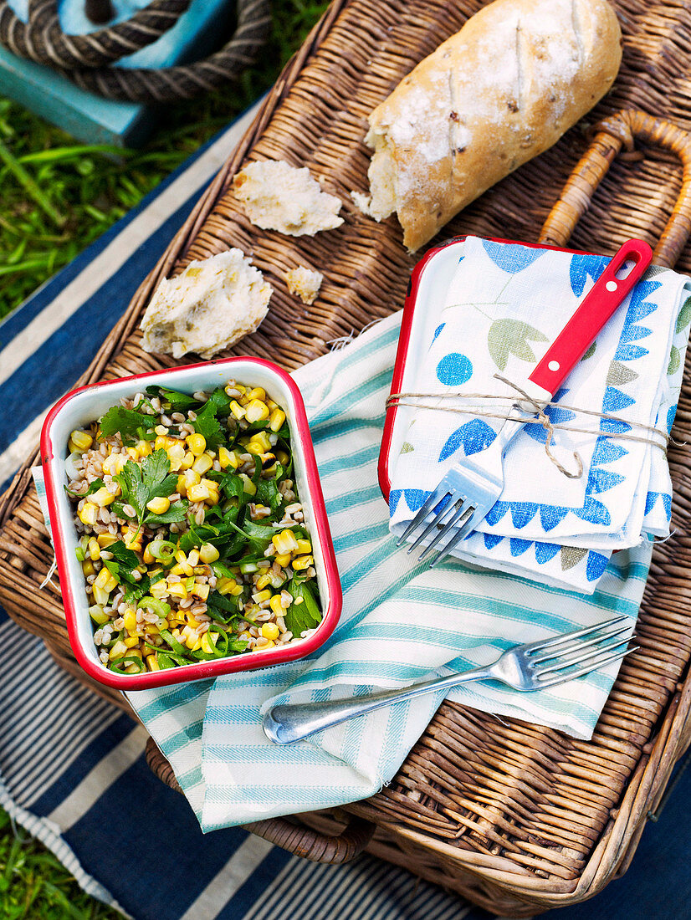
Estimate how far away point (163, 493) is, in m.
0.660
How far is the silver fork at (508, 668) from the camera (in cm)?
67.9
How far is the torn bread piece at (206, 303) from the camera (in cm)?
72.3
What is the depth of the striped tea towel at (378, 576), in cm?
69.6
